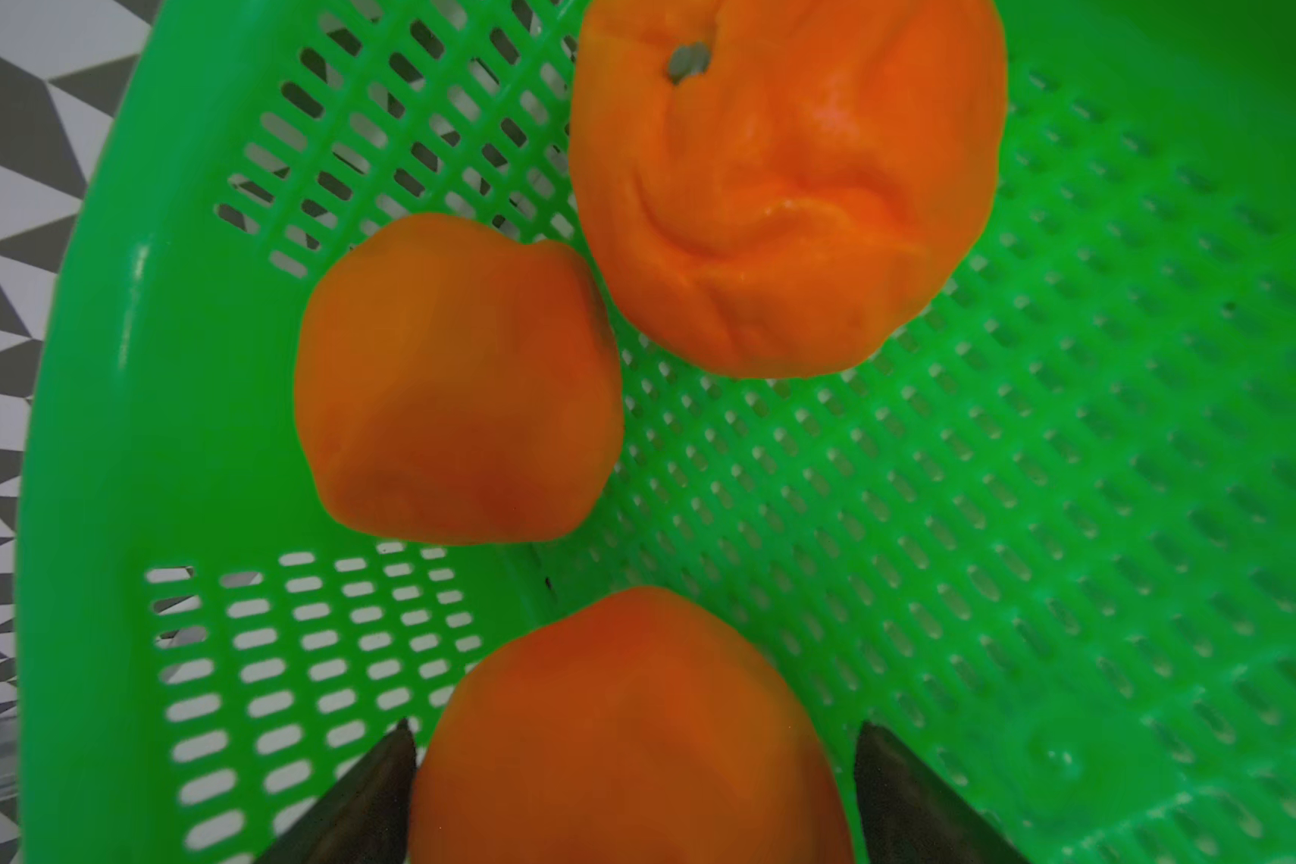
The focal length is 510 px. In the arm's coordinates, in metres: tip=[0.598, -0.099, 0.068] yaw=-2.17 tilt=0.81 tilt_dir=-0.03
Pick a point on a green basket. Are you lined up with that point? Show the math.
Green basket: at (985, 526)
Spot straight below the gripper: (610, 739)
Offset right in the picture ≈ 0.066 m
Offset up in the picture ≈ 0.037 m
Picture right, in the arm's axes = (cos(yaw), sin(yaw)) = (cos(-2.17), sin(-2.17)) = (-0.564, -0.826)
Picture up, in the arm's axes = (-sin(yaw), cos(yaw)) = (0.826, -0.564)
Move = offset right * picture right + offset up * picture up = 0.066 * (-0.564, -0.826) + 0.037 * (0.826, -0.564) = (-0.007, -0.075) m
New position = tip + move = (0.598, -0.099) + (-0.007, -0.075) = (0.591, -0.174) m
Length of the move = sqrt((-0.007)^2 + (-0.075)^2) = 0.075 m
Lined up (within 0.02 m)? 0.075 >= 0.02, so no
